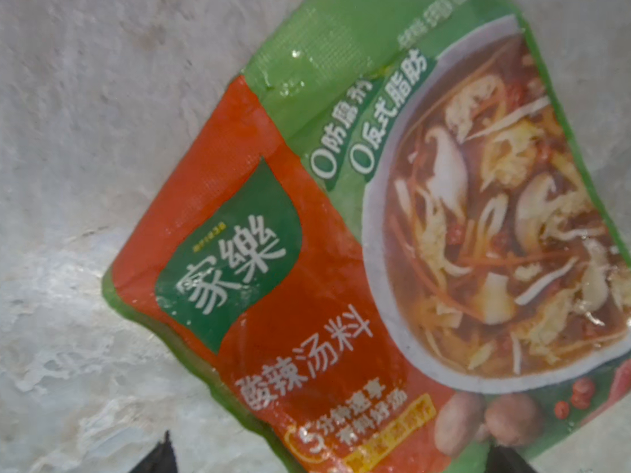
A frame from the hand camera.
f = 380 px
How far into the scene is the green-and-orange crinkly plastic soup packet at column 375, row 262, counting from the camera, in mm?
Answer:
Roughly 100 millimeters.
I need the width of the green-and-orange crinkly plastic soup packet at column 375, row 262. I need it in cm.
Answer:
Roughly 14.3 centimeters.
